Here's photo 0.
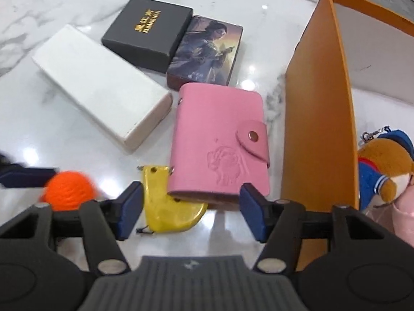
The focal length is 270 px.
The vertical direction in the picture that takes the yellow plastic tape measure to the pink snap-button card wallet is up.
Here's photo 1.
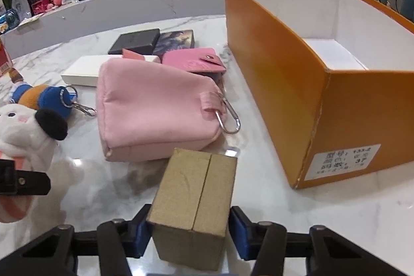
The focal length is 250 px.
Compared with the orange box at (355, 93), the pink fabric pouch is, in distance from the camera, farther.
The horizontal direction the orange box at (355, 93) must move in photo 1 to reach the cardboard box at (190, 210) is left.
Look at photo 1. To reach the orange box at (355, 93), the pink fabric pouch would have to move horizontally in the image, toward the right.
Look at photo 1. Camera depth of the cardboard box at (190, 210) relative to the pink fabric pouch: closer.
